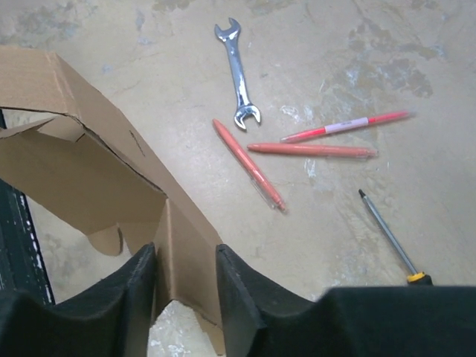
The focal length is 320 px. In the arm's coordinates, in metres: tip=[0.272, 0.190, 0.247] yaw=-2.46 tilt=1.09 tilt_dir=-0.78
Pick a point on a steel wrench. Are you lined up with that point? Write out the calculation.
Steel wrench: pixel (227, 35)
Going straight down, the gripper lands at: (228, 257)
Error right in the image ≈ 0.008 m
Error up in the image ≈ 0.304 m
Image right, in the arm's axes = (cos(yaw), sin(yaw)) = (cos(-2.46), sin(-2.46)) = (-0.777, -0.630)
Image up, in the arm's axes = (-sin(yaw), cos(yaw)) = (0.630, -0.777)
Move = error right * image right + error up * image up = 0.008 * (-0.777, -0.630) + 0.304 * (0.630, -0.777) = (0.185, -0.241) m
Goal = tip + move = (0.272, 0.190) + (0.185, -0.241) = (0.457, -0.051) m
Length of the move = sqrt(0.185^2 + (-0.241)^2) = 0.304 m
Lined up (within 0.02 m)? 0.304 >= 0.02, so no
